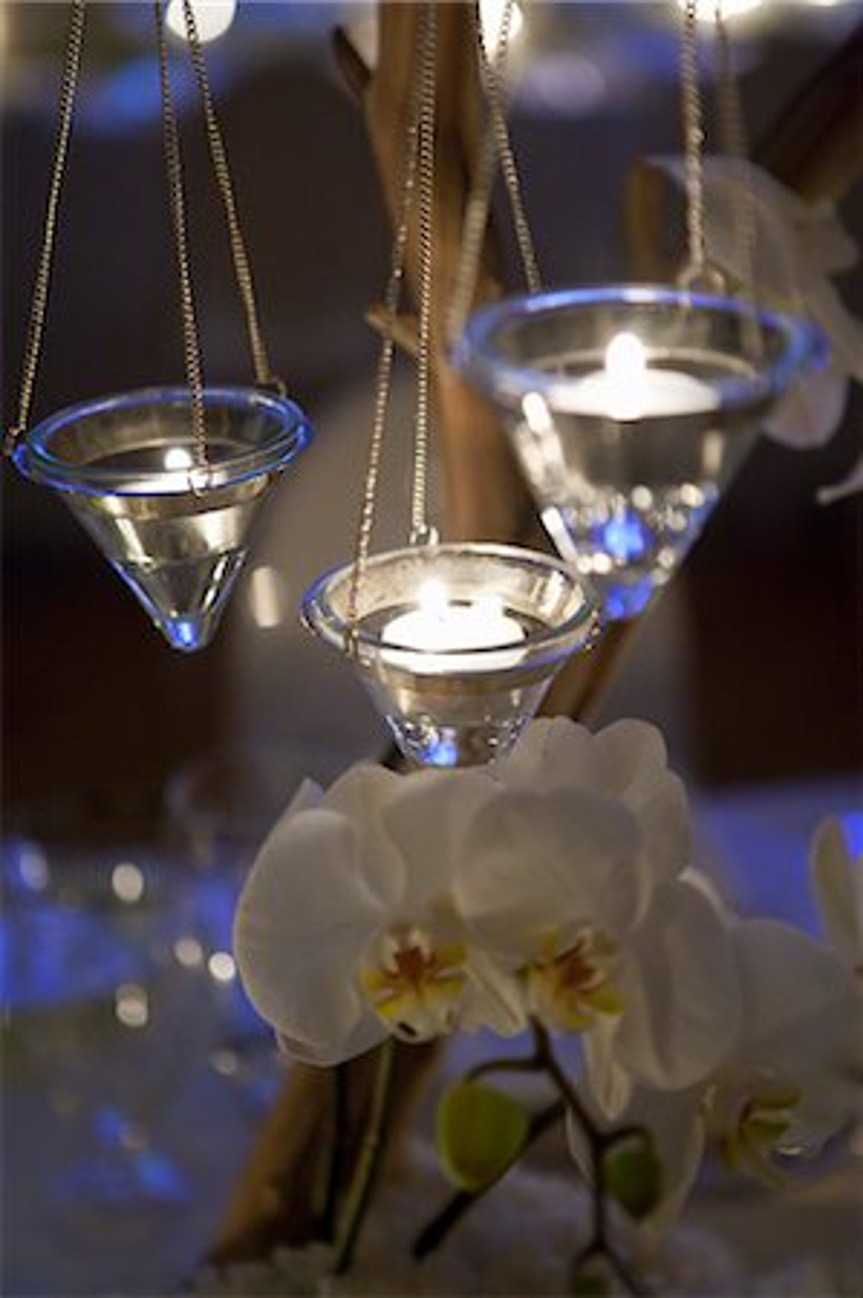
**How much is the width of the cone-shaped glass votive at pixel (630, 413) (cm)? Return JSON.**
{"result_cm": 7.9}

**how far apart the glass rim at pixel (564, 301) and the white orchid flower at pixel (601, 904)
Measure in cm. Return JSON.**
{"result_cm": 20.6}

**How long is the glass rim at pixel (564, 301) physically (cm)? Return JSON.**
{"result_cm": 9.6}

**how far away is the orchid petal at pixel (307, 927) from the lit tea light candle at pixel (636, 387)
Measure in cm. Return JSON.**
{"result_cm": 18.0}

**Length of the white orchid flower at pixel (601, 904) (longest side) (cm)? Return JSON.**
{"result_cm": 8.9}

